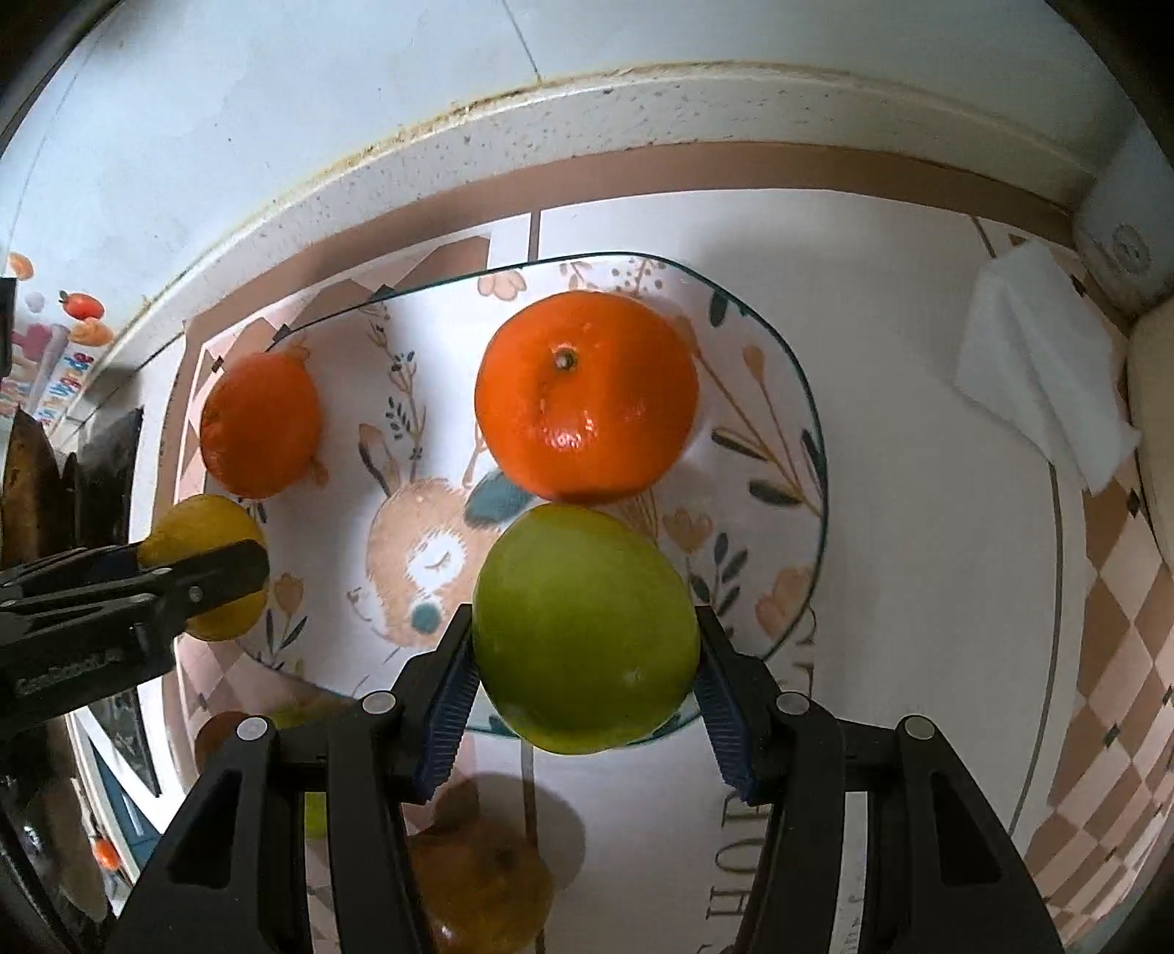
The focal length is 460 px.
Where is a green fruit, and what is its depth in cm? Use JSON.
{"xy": [585, 624], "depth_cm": 8.6}
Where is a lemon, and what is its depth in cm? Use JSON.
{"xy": [205, 521], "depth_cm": 12.6}
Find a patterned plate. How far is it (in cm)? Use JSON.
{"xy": [381, 541], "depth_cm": 17.1}
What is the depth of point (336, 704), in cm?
17.7
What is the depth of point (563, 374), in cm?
10.8
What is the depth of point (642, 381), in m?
0.11
